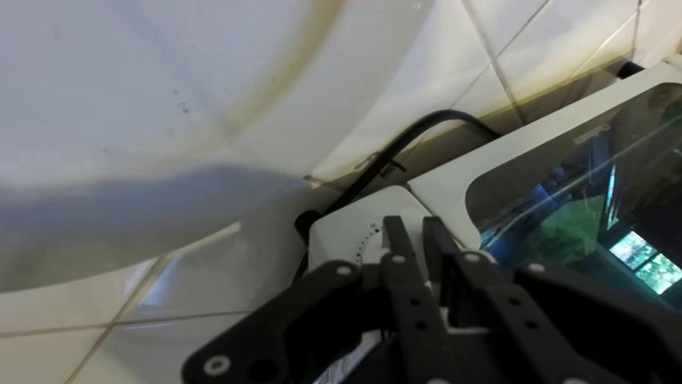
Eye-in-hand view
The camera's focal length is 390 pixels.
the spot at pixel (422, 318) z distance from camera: 9.2 cm
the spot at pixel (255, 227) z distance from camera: 20.6 cm
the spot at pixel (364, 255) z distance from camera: 17.3 cm
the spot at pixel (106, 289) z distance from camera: 17.4 cm
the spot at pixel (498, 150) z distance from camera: 24.6 cm
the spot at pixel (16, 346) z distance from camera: 16.6 cm
